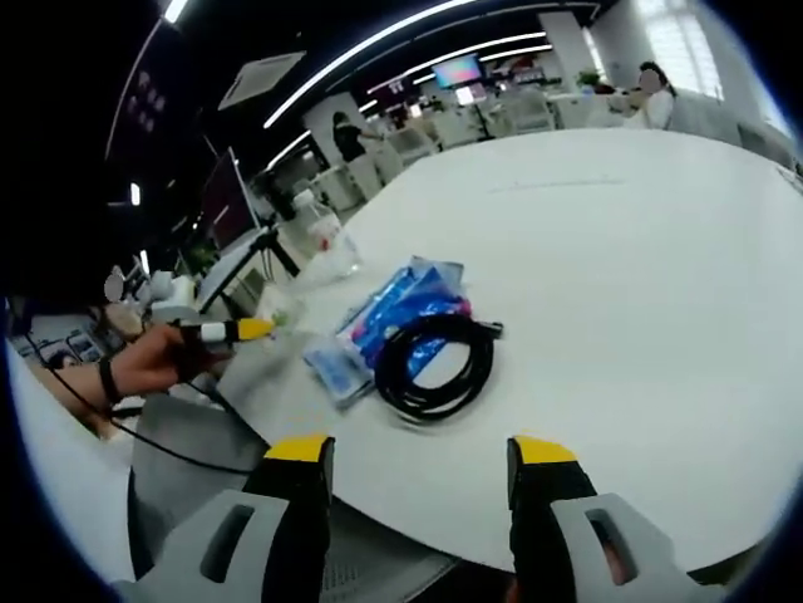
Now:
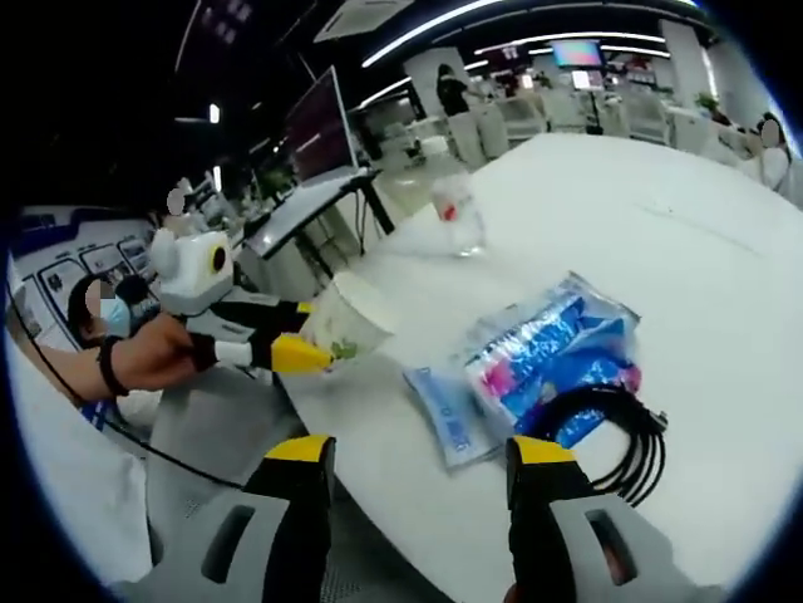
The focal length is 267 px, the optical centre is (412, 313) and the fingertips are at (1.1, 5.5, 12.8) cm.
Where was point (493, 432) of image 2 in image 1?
[363, 375]
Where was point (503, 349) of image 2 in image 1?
[360, 317]
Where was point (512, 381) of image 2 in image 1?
[364, 331]
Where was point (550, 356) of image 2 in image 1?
[388, 308]
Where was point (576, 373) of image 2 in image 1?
[413, 314]
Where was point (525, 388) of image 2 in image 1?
[370, 331]
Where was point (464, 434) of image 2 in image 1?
[345, 382]
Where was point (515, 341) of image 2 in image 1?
[367, 309]
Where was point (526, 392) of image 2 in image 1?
[370, 333]
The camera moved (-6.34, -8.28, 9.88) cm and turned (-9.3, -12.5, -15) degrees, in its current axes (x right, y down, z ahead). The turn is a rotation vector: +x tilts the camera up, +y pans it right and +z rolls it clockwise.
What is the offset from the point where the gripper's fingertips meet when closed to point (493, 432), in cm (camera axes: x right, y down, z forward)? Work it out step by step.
Same point in image 1: (363, 375)
Lens distortion: too large to triangulate
Depth by eye: about 18.4 cm
Right of the camera: about 6.2 cm
Down from the camera: about 9.2 cm
From the fingertips = (right, down, depth) - fingertips = (6.2, 9.2, 18.4) - (1.1, 5.5, 12.8) = (5.1, 3.7, 5.6) cm
Between the fingers? no
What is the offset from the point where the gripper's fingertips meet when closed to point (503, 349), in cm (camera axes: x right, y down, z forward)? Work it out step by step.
Same point in image 1: (360, 317)
Lens distortion: small
With the camera's turn undone = (360, 317) rotated by (9.3, 12.5, 15) degrees = (424, 268)
Disparity in y = 268 - 349 = -81 px
Pixels from centre = 268 - 313 = -45 px
Depth = (focal length * move down - pixels from centre * move ahead) / disparity = (267 * (-8.28) - (-45) * 9.88) / (-81) = (-2210.76 - (-444.6)) / (-81) = -1766.16 / (-81) = 21.8 cm
Right of the camera: about 7.8 cm
Down from the camera: about 3.1 cm
From the fingertips = (right, down, depth) - fingertips = (7.8, 3.1, 21.8) - (1.1, 5.5, 12.8) = (6.7, -2.4, 9.0) cm
Between the fingers? no
